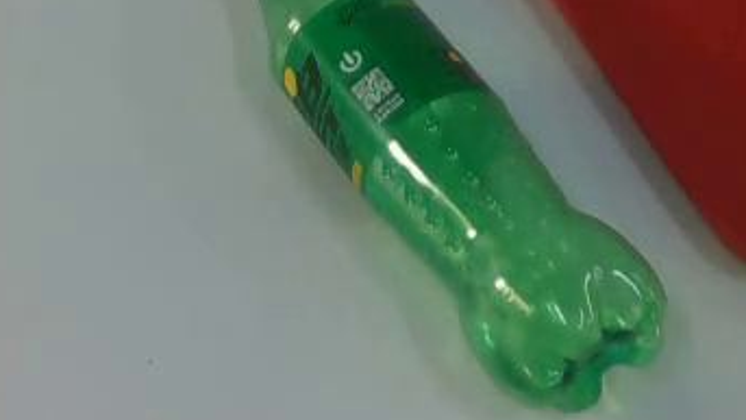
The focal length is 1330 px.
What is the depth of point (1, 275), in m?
0.473
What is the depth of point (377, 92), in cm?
45.3
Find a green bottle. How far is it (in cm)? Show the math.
Position in the image: (560, 303)
Edges: (368, 200), (490, 92)
Apparent span = sqrt((490 - 368)^2 + (200 - 92)^2) = 163 px
Physical span ≈ 5.5 cm
Depth = focal length * physical span / apparent span = 1330 * 5.5 / 163 = 44.9 cm
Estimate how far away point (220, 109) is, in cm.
52.0
